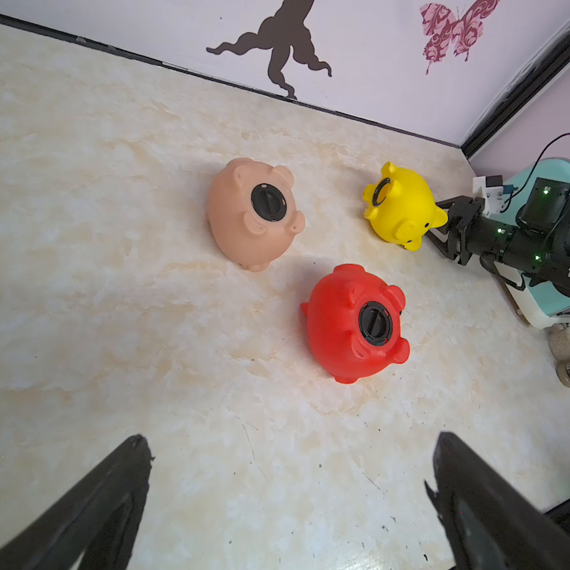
[request] Which of the two gets the larger horizontal pixel coordinate, the yellow piggy bank seen at x=403, y=212 or the peach-pink piggy bank seen at x=254, y=218?
[reply] the yellow piggy bank
[request] Would pulling the yellow piggy bank seen at x=403, y=212 to the right bring it closer to the centre of the photo?
[reply] no
[request] If the red piggy bank seen at x=353, y=309 slid steadily leftward across the picture while the peach-pink piggy bank seen at x=254, y=218 stayed put, would their side-to-side gap shrink at first?
[reply] yes
